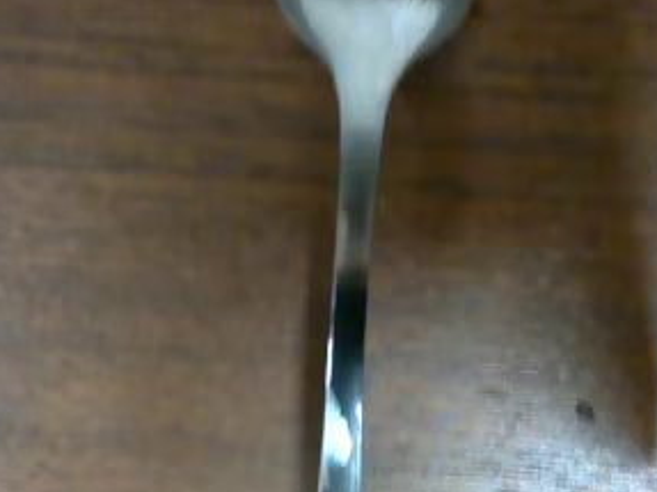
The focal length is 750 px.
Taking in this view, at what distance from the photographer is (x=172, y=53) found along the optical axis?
0.094 meters

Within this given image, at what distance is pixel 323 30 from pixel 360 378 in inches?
1.83

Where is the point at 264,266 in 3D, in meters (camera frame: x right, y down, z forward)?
(-0.009, 0.003, 0.101)

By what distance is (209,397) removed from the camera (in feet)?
0.347

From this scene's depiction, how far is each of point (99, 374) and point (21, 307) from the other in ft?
0.046

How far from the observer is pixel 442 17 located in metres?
0.090

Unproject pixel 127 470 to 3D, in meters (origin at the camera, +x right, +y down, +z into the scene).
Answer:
(-0.030, 0.034, 0.109)

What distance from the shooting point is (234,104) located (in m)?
0.095

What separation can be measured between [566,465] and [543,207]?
0.039m

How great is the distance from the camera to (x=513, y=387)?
103mm

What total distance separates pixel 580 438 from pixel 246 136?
6.3 cm

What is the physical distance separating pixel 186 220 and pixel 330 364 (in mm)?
28

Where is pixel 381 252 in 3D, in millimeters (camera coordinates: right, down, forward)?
(7, 1, 99)

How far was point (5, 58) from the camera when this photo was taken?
9.5 cm

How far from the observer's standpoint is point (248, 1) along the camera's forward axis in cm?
9.2

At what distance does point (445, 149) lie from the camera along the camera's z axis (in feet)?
0.313

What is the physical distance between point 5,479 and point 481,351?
73 mm

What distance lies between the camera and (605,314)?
0.100 m
